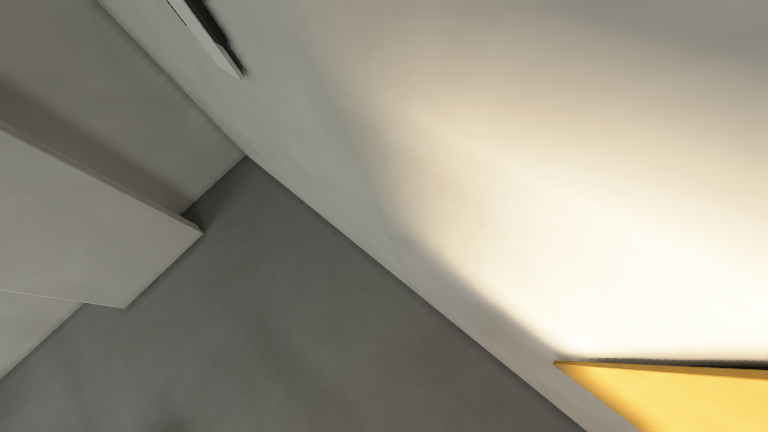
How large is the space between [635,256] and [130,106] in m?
1.974

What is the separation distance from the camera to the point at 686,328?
0.247 metres

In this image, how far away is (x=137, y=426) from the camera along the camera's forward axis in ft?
4.713

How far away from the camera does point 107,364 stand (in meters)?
1.600

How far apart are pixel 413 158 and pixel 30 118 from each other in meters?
1.770

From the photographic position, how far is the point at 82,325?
5.676 ft

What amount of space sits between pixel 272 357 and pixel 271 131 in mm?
1170

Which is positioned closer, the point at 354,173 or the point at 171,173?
the point at 354,173

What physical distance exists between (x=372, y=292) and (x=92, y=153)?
1.536m

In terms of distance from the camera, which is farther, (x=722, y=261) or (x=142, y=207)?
(x=142, y=207)

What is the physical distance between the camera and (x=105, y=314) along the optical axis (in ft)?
5.691

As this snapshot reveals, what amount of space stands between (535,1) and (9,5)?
70.03 inches

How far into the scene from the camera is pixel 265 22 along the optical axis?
0.338m

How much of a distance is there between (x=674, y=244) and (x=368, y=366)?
1.390 m

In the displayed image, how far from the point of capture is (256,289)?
5.363 ft

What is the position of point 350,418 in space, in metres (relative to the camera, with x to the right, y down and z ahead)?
(-0.148, 0.893, 1.296)

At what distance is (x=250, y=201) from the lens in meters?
1.904

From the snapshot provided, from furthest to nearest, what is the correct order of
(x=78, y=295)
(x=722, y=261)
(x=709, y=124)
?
(x=78, y=295), (x=722, y=261), (x=709, y=124)

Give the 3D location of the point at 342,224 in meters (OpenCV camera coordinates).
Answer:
(-0.194, 0.040, 1.371)

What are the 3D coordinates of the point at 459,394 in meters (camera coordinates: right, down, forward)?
(0.325, 0.768, 1.263)

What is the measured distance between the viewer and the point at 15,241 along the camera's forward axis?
118.6 cm

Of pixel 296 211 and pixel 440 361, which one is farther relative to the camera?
pixel 296 211

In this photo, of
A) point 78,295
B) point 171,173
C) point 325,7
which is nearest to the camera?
point 325,7
